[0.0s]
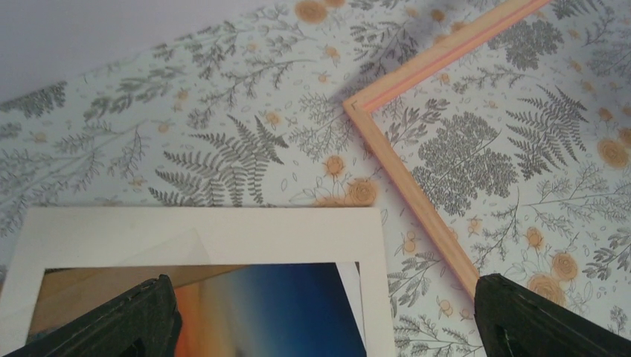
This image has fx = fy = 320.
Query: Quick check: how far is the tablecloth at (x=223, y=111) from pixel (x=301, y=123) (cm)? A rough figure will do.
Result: Roughly 8 cm.
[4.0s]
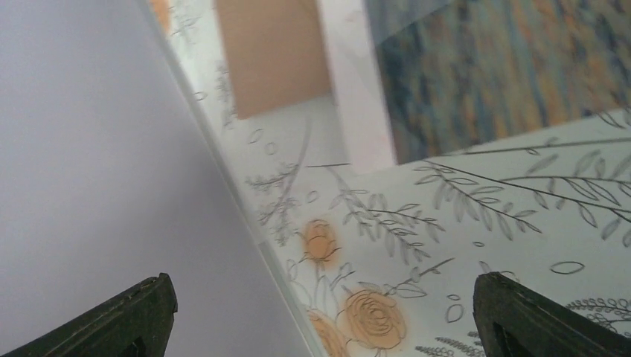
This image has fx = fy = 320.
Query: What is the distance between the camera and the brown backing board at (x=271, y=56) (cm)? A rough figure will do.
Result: Estimated at 14 cm.
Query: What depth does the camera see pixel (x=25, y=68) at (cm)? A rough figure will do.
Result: Its depth is about 18 cm.
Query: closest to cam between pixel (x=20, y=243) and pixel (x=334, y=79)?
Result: The nearer one is pixel (x=334, y=79).
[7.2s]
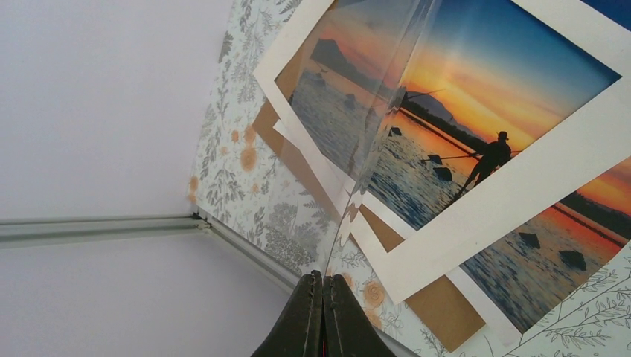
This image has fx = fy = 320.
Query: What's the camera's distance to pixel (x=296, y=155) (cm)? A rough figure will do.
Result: Pixel (x=296, y=155) sits about 46 cm away.
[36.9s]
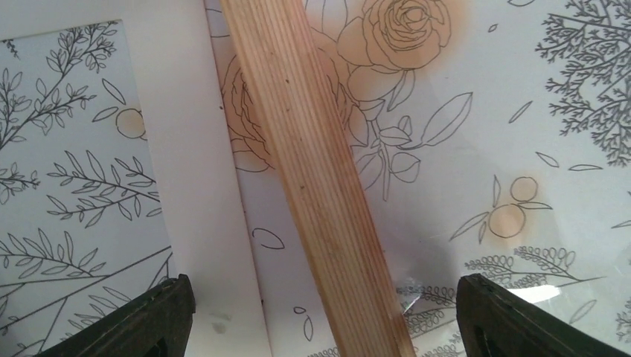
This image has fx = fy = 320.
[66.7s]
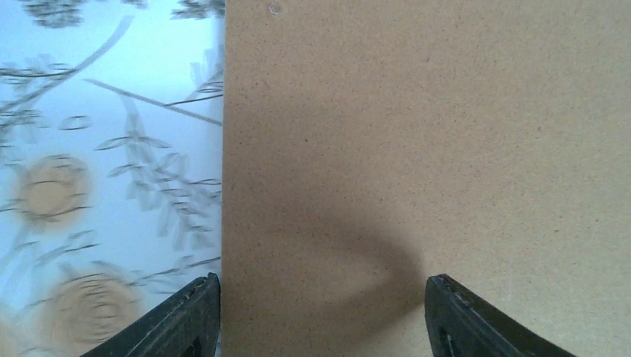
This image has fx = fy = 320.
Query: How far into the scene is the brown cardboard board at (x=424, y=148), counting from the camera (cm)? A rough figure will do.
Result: Depth: 10 cm.
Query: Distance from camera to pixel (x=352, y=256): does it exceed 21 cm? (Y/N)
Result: N
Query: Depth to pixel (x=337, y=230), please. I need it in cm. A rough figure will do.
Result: That's 10 cm.
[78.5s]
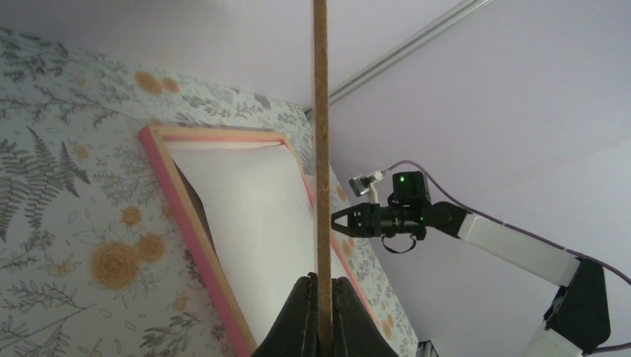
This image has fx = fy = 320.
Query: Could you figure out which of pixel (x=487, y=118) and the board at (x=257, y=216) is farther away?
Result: Farther: pixel (x=487, y=118)
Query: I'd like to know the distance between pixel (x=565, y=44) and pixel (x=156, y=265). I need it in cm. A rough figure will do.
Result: Around 89 cm.
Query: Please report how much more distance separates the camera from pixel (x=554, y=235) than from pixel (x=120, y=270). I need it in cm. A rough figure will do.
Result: 43 cm behind.
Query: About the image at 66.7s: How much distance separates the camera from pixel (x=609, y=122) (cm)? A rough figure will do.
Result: About 11 cm from the camera.
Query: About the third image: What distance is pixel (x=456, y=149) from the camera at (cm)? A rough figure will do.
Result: Pixel (x=456, y=149) sits about 32 cm away.
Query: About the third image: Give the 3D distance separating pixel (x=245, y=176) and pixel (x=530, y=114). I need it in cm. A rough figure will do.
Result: Roughly 39 cm in a straight line.
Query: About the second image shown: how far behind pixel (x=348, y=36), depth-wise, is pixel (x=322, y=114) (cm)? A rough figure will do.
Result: Depth difference is 2 cm.
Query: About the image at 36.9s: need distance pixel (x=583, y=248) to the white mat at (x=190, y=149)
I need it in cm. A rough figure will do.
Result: ~13 cm
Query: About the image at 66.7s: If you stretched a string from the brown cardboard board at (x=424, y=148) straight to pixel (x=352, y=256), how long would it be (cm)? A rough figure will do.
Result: roughly 4 cm
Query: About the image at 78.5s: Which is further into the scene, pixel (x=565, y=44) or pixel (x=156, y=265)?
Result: Looks like pixel (x=565, y=44).
